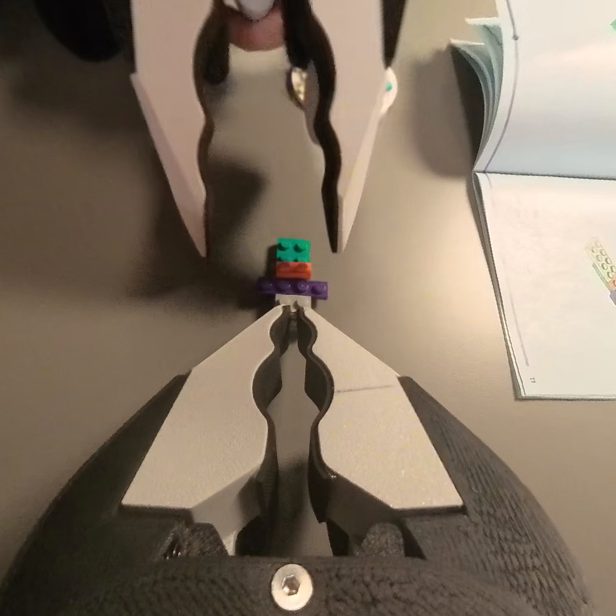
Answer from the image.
| measured depth of the point at (495,130) | 19.8 cm |
| how much farther the point at (584,290) is than the point at (9,360) | 4.6 cm |
| the point at (555,448) camera range | 15.1 cm |
| Distance (the point at (576,426), the point at (472,322)) | 6.2 cm |
| proximity winner the point at (472,322) vs the point at (41,42) | The point at (472,322) |
